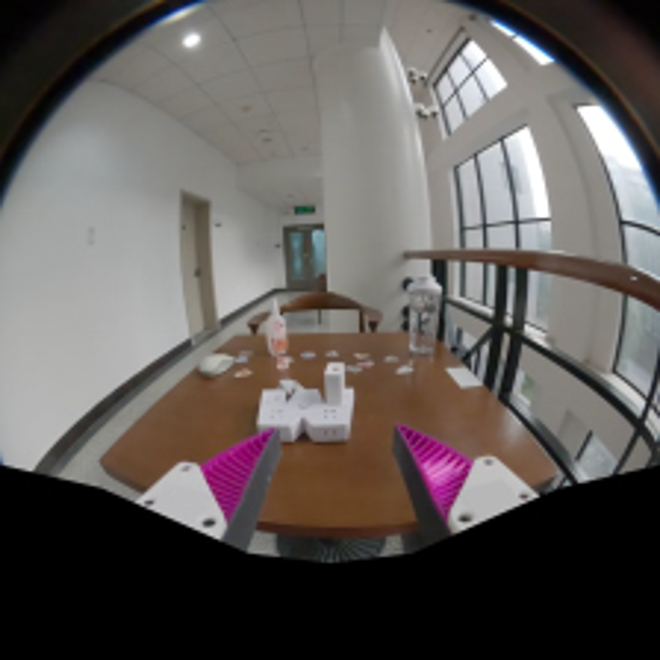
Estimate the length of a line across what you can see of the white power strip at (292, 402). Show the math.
Physical size ~ 14.8 cm
Endpoints: (260, 402), (352, 402)
Size in the image = 352 - 260 = 92 px
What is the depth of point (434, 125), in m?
4.494
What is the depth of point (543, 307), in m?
2.809
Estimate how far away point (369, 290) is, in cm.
170.2
